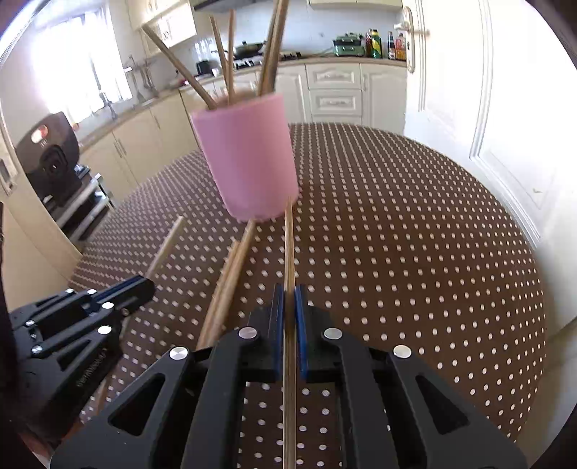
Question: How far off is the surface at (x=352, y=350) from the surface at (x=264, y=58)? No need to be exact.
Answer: 23 cm

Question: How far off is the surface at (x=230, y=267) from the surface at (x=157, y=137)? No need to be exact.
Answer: 185 cm

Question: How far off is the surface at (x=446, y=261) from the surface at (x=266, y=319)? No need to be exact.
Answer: 14 cm

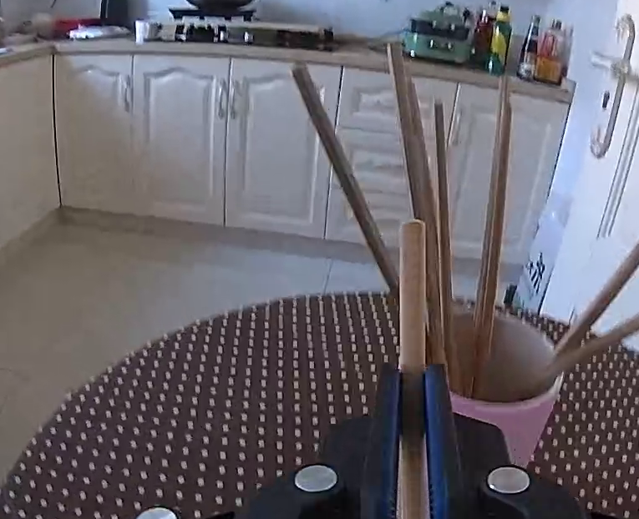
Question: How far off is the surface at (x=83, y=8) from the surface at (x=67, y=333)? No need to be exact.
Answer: 164 cm

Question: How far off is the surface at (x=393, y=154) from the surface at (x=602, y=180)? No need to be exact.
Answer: 106 cm

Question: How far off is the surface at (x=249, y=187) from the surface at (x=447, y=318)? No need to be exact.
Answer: 171 cm

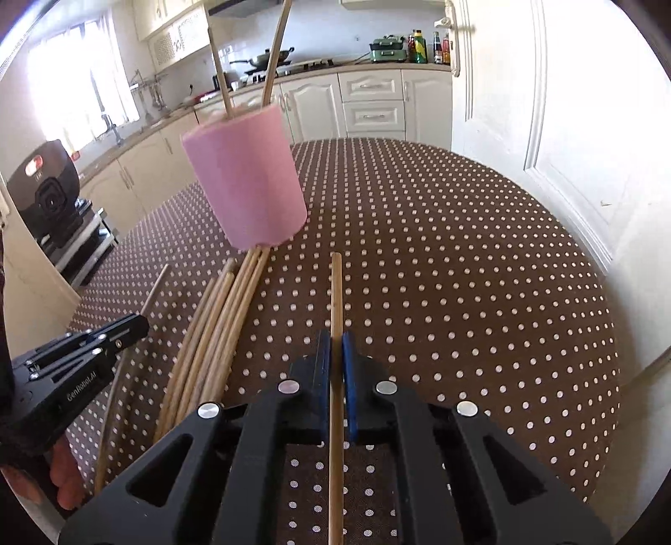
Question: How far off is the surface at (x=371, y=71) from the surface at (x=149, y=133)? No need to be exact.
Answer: 148 cm

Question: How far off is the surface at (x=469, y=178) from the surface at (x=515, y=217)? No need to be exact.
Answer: 7 cm

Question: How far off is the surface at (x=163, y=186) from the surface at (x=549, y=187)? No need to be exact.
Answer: 196 cm

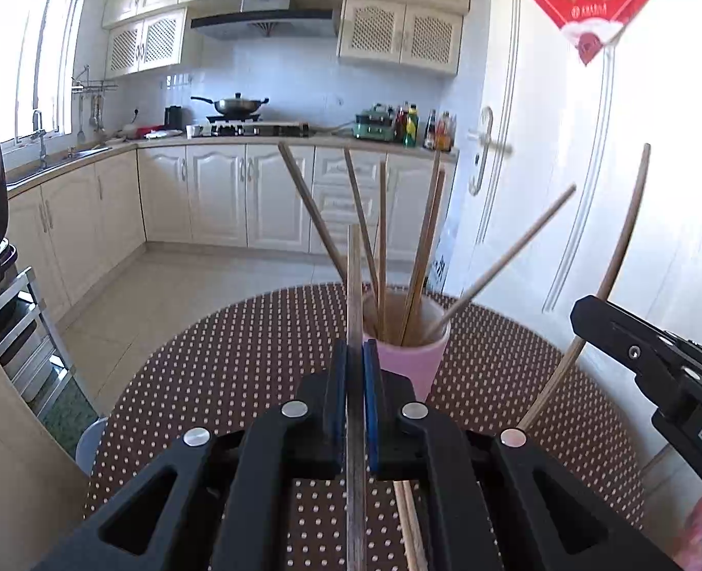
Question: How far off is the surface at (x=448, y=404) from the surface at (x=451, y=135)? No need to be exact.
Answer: 176 cm

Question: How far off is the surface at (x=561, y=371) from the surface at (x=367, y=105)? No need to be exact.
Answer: 219 cm

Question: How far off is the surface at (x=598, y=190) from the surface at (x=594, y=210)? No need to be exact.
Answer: 4 cm

